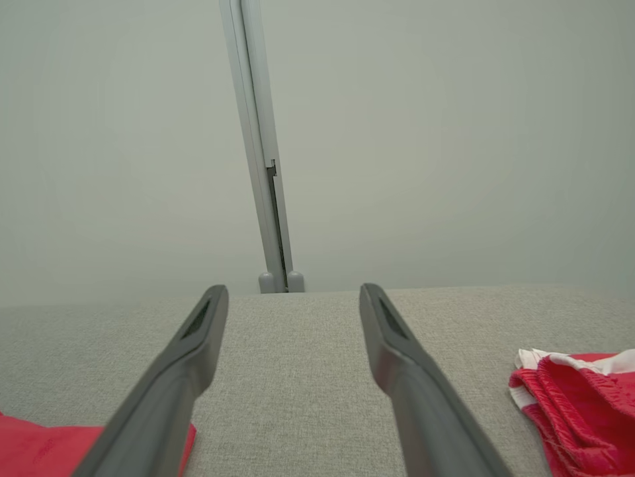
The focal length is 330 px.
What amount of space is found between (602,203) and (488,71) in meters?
0.35

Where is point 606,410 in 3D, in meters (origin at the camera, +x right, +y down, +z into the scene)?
(0.180, 0.107, 0.203)

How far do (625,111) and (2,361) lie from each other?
104.4 centimetres

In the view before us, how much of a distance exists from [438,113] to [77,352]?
2.270ft

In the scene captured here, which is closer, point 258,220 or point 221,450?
point 221,450

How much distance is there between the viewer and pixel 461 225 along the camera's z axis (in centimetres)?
72.2

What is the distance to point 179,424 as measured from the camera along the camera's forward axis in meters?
0.06

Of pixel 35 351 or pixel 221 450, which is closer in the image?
pixel 221 450

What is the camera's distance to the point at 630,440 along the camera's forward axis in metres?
0.18

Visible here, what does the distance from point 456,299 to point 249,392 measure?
265 mm

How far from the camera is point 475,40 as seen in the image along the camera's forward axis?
60.9 centimetres

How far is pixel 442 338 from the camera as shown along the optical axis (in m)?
0.32

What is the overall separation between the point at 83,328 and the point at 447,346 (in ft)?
1.43

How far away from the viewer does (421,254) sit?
748 millimetres

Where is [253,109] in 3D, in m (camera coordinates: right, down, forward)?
(-0.130, -0.260, 0.671)

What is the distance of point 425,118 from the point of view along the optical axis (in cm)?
65.5

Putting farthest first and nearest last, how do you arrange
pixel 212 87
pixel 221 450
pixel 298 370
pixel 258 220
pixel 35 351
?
1. pixel 258 220
2. pixel 212 87
3. pixel 35 351
4. pixel 298 370
5. pixel 221 450

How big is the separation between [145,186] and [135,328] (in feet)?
1.49

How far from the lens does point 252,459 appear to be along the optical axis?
211 millimetres

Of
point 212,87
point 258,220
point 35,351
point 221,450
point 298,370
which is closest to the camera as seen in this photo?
point 221,450

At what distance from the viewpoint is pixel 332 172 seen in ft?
2.29

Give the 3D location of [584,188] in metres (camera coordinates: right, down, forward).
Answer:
(0.522, -0.097, 0.682)

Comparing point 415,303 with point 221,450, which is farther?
point 415,303
